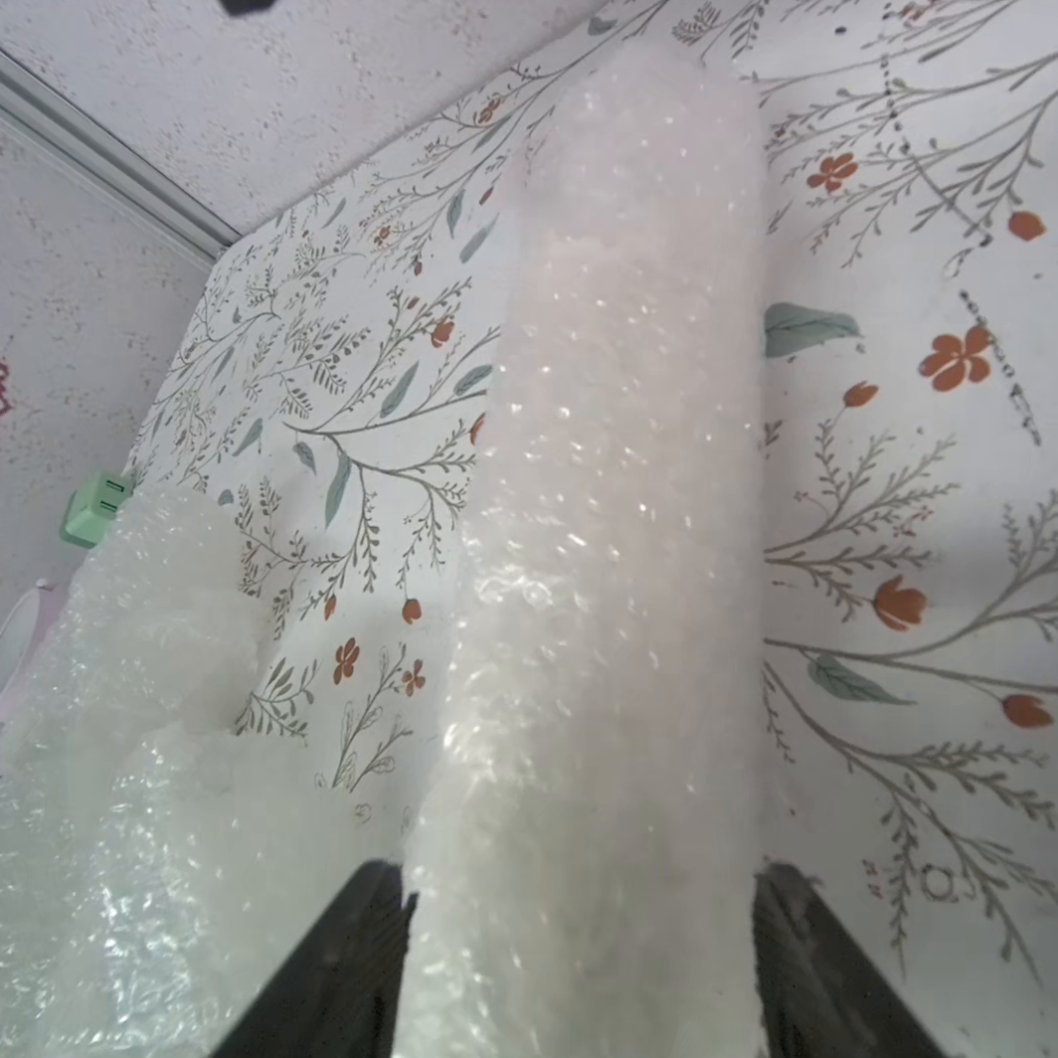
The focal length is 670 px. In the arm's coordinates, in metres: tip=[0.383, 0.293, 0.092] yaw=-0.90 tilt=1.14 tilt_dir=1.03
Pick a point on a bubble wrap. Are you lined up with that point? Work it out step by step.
Bubble wrap: pixel (103, 904)
Where the gripper would land if it went straight down: (784, 929)
Error right in the picture ≈ -0.135 m
Error up in the picture ≈ 0.004 m
Picture right, in the arm's axes = (cos(yaw), sin(yaw)) = (cos(-0.90), sin(-0.90)) = (0.622, -0.783)
Picture up, in the arm's axes = (-sin(yaw), cos(yaw)) = (0.783, 0.622)
Move = error right * picture right + error up * picture up = -0.135 * (0.622, -0.783) + 0.004 * (0.783, 0.622) = (-0.081, 0.108) m
Goal = tip + move = (0.383, 0.293) + (-0.081, 0.108) = (0.302, 0.401) m
Length of the move = sqrt((-0.081)^2 + 0.108^2) = 0.135 m
Lined up (within 0.02 m)? 0.135 >= 0.02, so no
